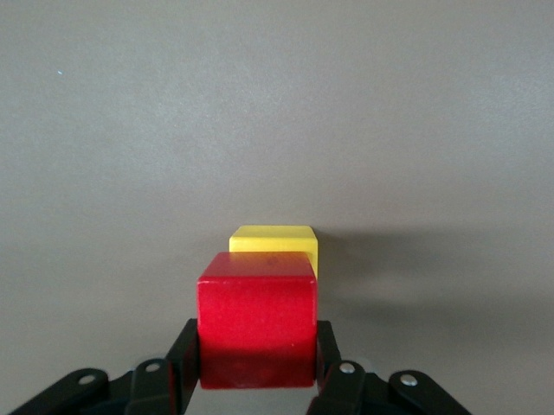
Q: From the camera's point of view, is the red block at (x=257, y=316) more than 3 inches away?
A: Yes.
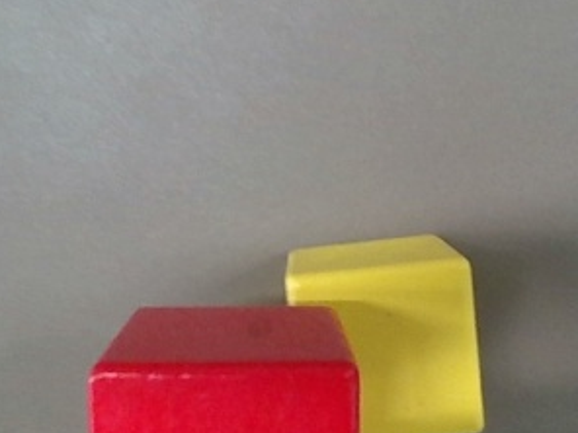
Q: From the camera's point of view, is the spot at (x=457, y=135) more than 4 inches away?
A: Yes.
